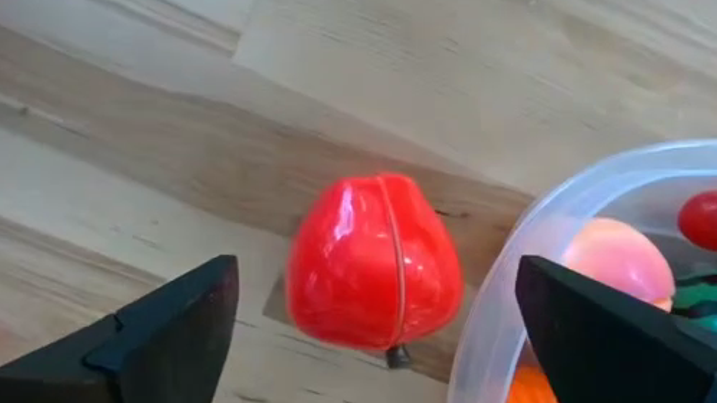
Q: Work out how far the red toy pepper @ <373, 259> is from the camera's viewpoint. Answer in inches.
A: 5.7
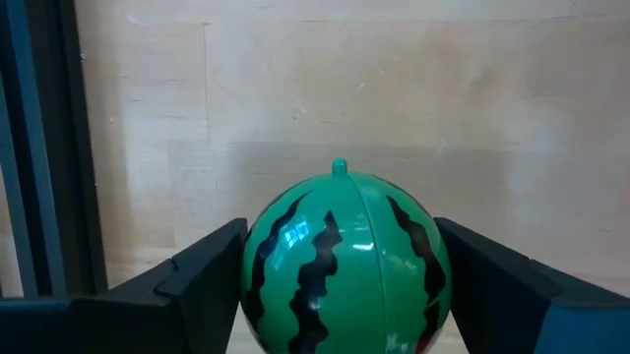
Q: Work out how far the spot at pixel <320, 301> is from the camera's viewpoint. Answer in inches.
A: 2.7
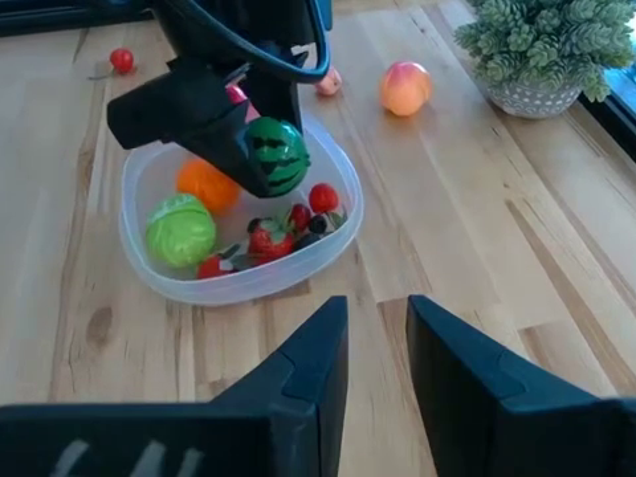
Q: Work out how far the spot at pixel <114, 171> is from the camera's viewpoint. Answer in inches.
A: 16.2
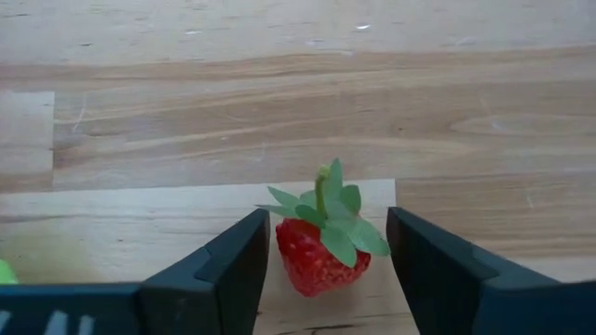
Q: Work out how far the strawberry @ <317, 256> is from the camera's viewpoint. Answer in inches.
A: 3.7
